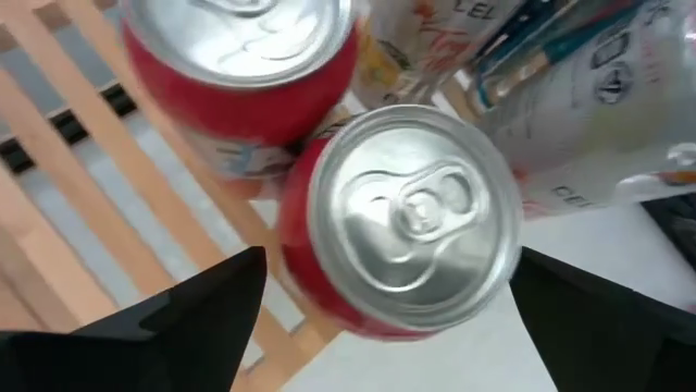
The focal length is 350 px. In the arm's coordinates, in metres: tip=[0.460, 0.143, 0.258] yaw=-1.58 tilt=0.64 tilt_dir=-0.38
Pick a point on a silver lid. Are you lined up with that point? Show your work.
Silver lid: at (414, 216)
Going straight down, the gripper lands at: (383, 260)
Offset right in the picture ≈ -0.006 m (as if seen from straight overhead; perspective puts the point's pixel right of the landing spot)
Offset up in the picture ≈ 0.007 m
Picture right, in the arm's axes = (cos(yaw), sin(yaw)) = (cos(-1.58), sin(-1.58)) = (-0.009, -1.000)
Picture up, in the arm's axes = (-sin(yaw), cos(yaw)) = (1.000, -0.009)
Move = offset right × picture right + offset up × picture up = -0.006 × (-0.009, -1.000) + 0.007 × (1.000, -0.009) = (0.007, 0.006) m
Target = tip + move = (0.460, 0.143) + (0.007, 0.006) = (0.467, 0.149) m
Length of the move = √(0.007² + 0.006²) = 0.009 m
Lined up (within 0.02 m)? 0.009 < 0.02, so yes
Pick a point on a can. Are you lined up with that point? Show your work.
Can: at (591, 129)
Going straight down, the gripper lands at: (383, 260)
Offset right in the picture ≈ 0.054 m
Offset up in the picture ≈ 0.036 m
Picture right, in the arm's axes = (cos(yaw), sin(yaw)) = (cos(-1.58), sin(-1.58)) = (-0.009, -1.000)
Picture up, in the arm's axes = (-sin(yaw), cos(yaw)) = (1.000, -0.009)
Move = offset right × picture right + offset up × picture up = 0.054 × (-0.009, -1.000) + 0.036 × (1.000, -0.009) = (0.036, -0.054) m
Target = tip + move = (0.460, 0.143) + (0.036, -0.054) = (0.496, 0.089) m
Length of the move = √(0.036² + (-0.054)²) = 0.065 m
Lined up (within 0.02 m)? 0.065 ≥ 0.02, so no
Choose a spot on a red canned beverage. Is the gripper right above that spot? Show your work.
Red canned beverage: at (243, 61)
Going straight down, the gripper lands at: (383, 260)
Offset right in the picture ≈ -0.044 m
Offset up in the picture ≈ 0.045 m
Picture right, in the arm's axes = (cos(yaw), sin(yaw)) = (cos(-1.58), sin(-1.58)) = (-0.009, -1.000)
Picture up, in the arm's axes = (-sin(yaw), cos(yaw)) = (1.000, -0.009)
Move = offset right × picture right + offset up × picture up = -0.044 × (-0.009, -1.000) + 0.045 × (1.000, -0.009) = (0.045, 0.044) m
Target = tip + move = (0.460, 0.143) + (0.045, 0.044) = (0.505, 0.187) m
Length of the move = √(0.045² + 0.044²) = 0.063 m
Lined up (within 0.02 m)? 0.063 ≥ 0.02, so no
